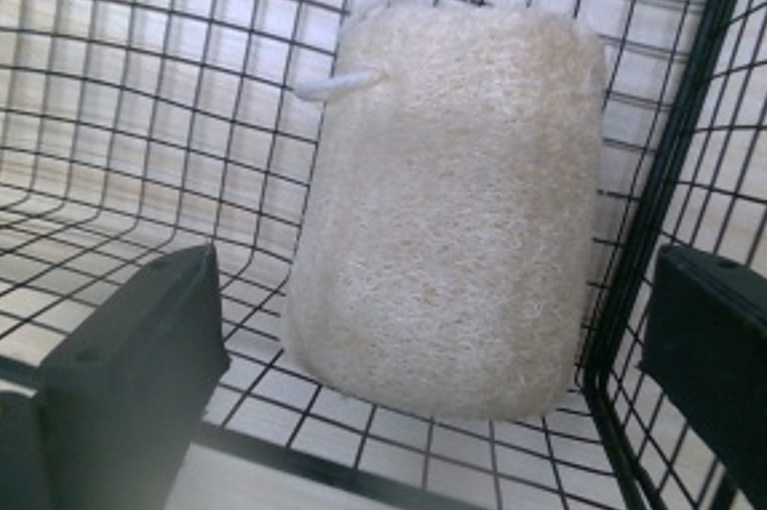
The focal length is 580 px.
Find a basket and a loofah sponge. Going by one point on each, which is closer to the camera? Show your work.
Basket: pixel (68, 132), depth ≈ 18.9 cm
Loofah sponge: pixel (431, 316), depth ≈ 10.8 cm
Comparison: 10.8 < 18.9
Closer to the camera: loofah sponge
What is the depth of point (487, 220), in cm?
10.7
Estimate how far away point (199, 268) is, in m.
0.09
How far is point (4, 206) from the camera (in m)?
0.20
